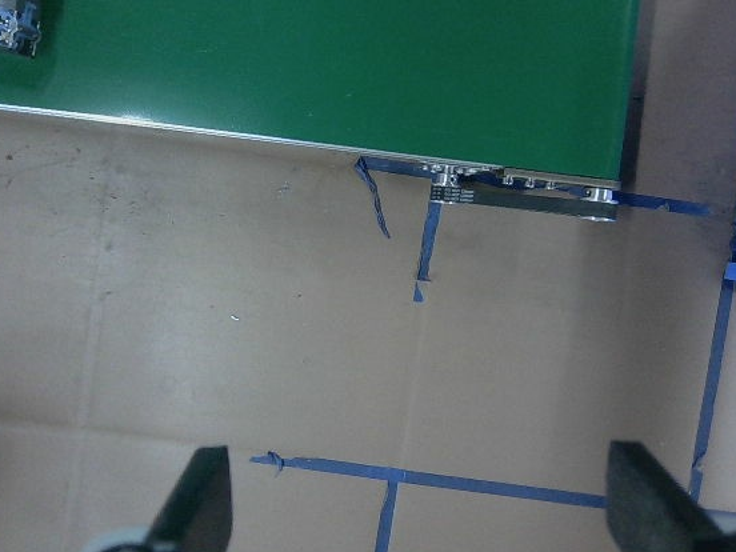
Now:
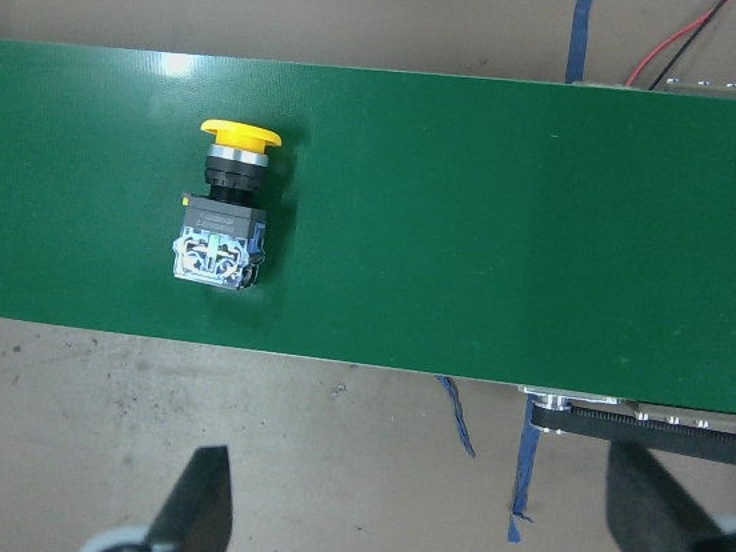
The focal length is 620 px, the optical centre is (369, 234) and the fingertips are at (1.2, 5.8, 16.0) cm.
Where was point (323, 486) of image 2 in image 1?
[270, 263]
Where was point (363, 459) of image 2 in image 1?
[302, 242]
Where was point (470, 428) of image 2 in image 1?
[386, 216]
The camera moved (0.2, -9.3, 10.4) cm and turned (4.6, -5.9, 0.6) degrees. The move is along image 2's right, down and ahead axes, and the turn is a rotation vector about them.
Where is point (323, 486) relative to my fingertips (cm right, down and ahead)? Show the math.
In image 1: (270, 263)
Lens distortion: small
Without the rotation = (270, 263) rotated by (-4.6, 5.9, -0.6) degrees = (335, 313)
Shift in y = 313 - 486 = -173 px
Pixels from centre = 313 - 234 = 79 px
Depth = (focal length × move down - pixels from centre × move ahead) / shift = (620 × (-9.3) - 79 × 10.4) / (-173) = (-5766 - 821.6) / (-173) = -6587.6 / (-173) = 38.1 cm
Right of the camera = (x - centre x) × depth / focal length = (323 - 369) × 38.1 / 620 = -2.8 cm
Down from the camera = (y - centre y) × depth / focal length = (486 - 234) × 38.1 / 620 = 15.5 cm
From the fingertips = (right, down, depth) - fingertips = (-2.8, 15.5, 38.1) - (1.2, 5.8, 16.0) = (-4.0, 9.7, 22.1) cm
Would closing now pinch that exact spot? no
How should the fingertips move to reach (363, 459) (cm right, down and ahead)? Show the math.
In image 1: (302, 242)
Lens distortion: small
Without the rotation = (302, 242) rotated by (-4.6, 5.9, -0.6) degrees = (366, 292)
Shift in y = 292 - 459 = -167 px
Pixels from centre = 292 - 234 = 58 px
Depth = (focal length × move down - pixels from centre × move ahead) / shift = (620 × (-9.3) - 58 × 10.4) / (-167) = (-5766 - 603.2) / (-167) = -6369.2 / (-167) = 38.1 cm
Right of the camera = (x - centre x) × depth / focal length = (363 - 369) × 38.1 / 620 = -0.4 cm
Down from the camera = (y - centre y) × depth / focal length = (459 - 234) × 38.1 / 620 = 13.8 cm
From the fingertips = (right, down, depth) - fingertips = (-0.4, 13.8, 38.1) - (1.2, 5.8, 16.0) = (-1.6, 8.0, 22.1) cm
Would closing now pinch that exact spot? no
